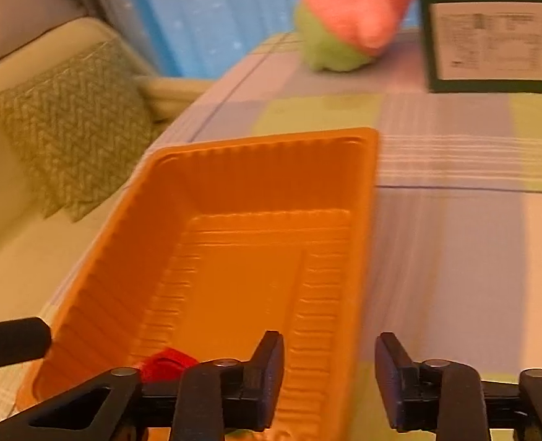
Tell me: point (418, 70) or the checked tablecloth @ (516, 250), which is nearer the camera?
The checked tablecloth @ (516, 250)
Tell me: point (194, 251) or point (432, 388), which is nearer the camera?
Point (432, 388)
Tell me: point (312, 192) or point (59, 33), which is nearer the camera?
Point (312, 192)
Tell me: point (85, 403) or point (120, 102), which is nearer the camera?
Point (85, 403)
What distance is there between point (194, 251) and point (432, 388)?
About 0.339 meters
